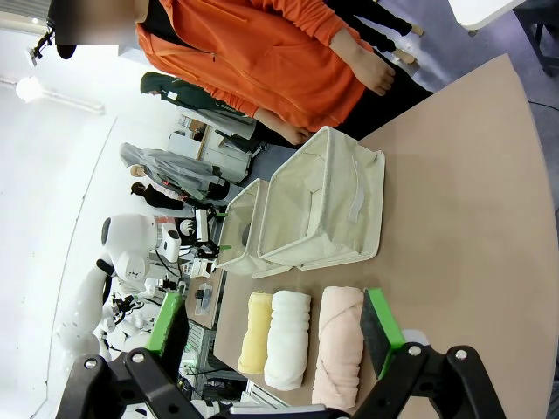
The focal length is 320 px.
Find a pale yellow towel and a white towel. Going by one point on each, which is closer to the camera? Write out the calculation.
Pale yellow towel: at (253, 357), depth ≈ 72.5 cm
White towel: at (288, 336), depth ≈ 61.2 cm
Comparison: 61.2 < 72.5
Closer to the camera: white towel
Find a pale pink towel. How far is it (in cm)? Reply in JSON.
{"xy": [341, 336], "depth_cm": 47.3}
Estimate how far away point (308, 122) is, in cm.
90.9
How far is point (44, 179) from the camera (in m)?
4.43
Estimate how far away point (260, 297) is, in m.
0.79
